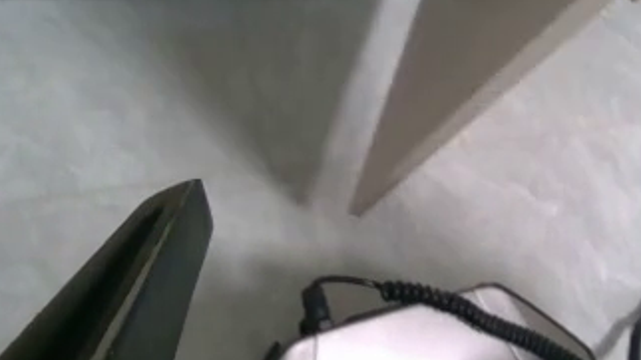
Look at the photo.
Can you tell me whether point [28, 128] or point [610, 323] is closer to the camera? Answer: Point [28, 128].
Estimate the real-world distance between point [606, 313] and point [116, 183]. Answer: Approximately 0.717 metres.
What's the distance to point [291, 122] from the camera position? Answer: Approximately 0.898 metres.
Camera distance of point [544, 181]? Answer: Approximately 0.979 metres.
